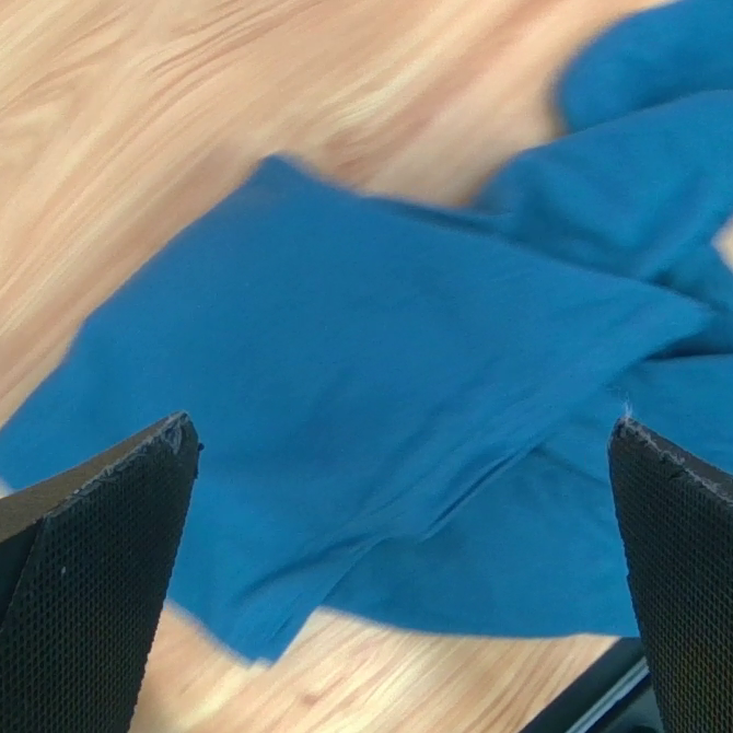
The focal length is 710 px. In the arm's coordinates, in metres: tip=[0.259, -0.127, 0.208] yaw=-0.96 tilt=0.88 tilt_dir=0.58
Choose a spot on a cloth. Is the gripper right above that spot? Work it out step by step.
Cloth: pixel (386, 357)
Where the gripper would land: (387, 388)
Error right in the image: about 0.000 m
Error up in the image: about 0.014 m
Image right, in the arm's axes = (cos(yaw), sin(yaw)) = (cos(-0.96), sin(-0.96)) = (0.574, -0.819)
Image up, in the arm's axes = (-sin(yaw), cos(yaw)) = (0.819, 0.574)
Move = error right * image right + error up * image up = 0.000 * (0.574, -0.819) + 0.014 * (0.819, 0.574) = (0.011, 0.008) m
Target = tip + move = (0.259, -0.127) + (0.011, 0.008) = (0.270, -0.119) m
Length of the move = sqrt(0.011^2 + 0.008^2) = 0.014 m
Lined up (within 0.02 m)? 0.014 < 0.02, so yes
